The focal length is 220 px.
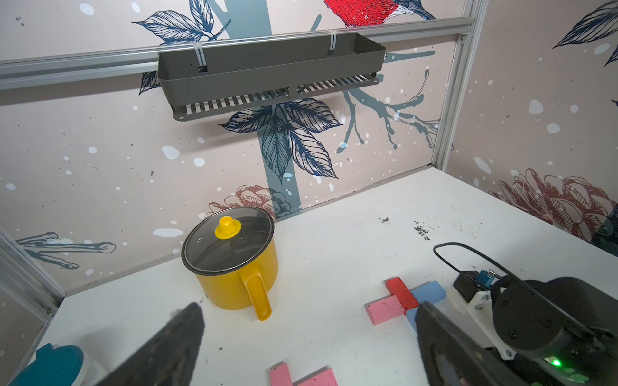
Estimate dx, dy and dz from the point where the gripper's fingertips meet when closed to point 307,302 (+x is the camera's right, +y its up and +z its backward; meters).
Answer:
(0.001, -0.160, -0.332)

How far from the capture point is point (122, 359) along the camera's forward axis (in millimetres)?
375

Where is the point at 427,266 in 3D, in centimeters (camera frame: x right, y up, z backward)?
(25.9, -15.8, -47.0)

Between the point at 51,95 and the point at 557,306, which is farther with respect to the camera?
the point at 51,95

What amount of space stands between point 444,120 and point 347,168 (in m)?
0.397

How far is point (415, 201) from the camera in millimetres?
649

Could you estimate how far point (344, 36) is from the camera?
48.0 centimetres

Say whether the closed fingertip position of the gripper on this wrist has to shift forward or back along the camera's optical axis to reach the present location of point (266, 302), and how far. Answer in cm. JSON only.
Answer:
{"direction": "forward", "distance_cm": 27.8}

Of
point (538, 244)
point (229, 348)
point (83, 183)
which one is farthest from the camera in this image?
point (538, 244)

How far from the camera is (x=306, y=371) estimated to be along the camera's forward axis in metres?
0.338

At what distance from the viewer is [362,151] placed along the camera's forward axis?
71.0 centimetres

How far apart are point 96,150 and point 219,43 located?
12.65 inches

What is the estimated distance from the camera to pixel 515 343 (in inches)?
7.01

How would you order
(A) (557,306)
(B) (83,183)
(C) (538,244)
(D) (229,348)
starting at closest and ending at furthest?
(A) (557,306), (D) (229,348), (B) (83,183), (C) (538,244)

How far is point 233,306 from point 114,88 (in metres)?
0.449

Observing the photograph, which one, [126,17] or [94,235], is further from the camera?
[94,235]

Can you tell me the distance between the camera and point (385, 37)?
537 millimetres

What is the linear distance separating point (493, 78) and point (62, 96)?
1.000m

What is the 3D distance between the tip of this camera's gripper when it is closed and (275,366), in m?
0.335

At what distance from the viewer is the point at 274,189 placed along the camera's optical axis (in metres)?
0.641

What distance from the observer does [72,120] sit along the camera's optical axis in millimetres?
405

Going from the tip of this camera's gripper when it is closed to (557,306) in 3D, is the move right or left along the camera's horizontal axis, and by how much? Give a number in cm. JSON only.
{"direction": "right", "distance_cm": 19.1}

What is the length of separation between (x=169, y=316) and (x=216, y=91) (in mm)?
411

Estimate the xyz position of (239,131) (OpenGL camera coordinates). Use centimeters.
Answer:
(-16.8, 13.2, -53.7)

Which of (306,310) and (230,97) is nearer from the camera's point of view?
(230,97)

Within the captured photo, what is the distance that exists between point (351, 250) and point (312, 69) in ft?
1.236

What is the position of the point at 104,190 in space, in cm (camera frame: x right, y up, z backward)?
(-44.2, -0.5, -47.2)
